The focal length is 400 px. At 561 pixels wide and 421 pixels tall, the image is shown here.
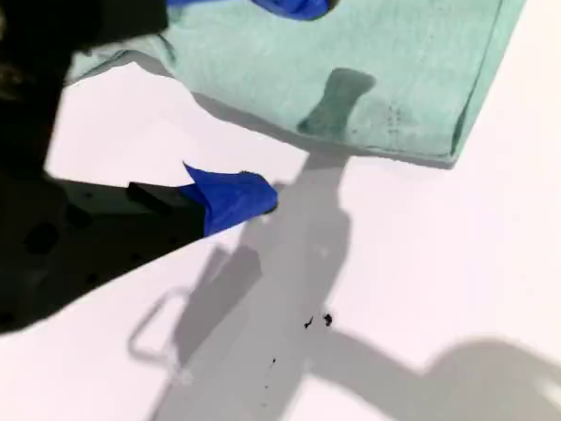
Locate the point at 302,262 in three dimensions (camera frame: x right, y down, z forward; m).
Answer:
(0.007, 0.018, 0.129)

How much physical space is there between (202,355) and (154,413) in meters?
0.03

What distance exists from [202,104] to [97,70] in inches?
3.06

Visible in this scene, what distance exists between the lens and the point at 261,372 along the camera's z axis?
0.13 m

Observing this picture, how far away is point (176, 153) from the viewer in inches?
6.66

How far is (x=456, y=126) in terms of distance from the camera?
0.11 metres

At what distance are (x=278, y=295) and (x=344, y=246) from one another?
1.13 inches

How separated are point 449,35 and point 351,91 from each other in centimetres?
3.2

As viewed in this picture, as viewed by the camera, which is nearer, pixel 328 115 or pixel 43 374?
pixel 328 115

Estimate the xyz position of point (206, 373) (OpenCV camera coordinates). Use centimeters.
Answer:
(-2.5, 6.1, 14.1)

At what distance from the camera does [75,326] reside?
0.18 metres

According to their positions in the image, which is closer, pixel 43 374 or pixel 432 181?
pixel 432 181

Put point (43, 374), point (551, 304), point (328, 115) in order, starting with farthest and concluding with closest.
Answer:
point (43, 374) > point (328, 115) > point (551, 304)

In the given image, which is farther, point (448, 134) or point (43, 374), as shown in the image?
point (43, 374)

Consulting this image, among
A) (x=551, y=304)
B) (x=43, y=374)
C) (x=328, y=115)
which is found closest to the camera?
(x=551, y=304)

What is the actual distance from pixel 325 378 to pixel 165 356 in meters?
0.06

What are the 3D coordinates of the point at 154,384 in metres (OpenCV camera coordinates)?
(-0.045, 0.069, 0.151)

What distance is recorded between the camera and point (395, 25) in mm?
122

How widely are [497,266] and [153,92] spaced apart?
0.517 feet

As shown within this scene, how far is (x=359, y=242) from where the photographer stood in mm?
120

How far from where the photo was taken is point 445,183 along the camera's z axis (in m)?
0.11

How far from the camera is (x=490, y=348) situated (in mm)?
98

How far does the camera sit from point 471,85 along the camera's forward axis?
10.9 centimetres
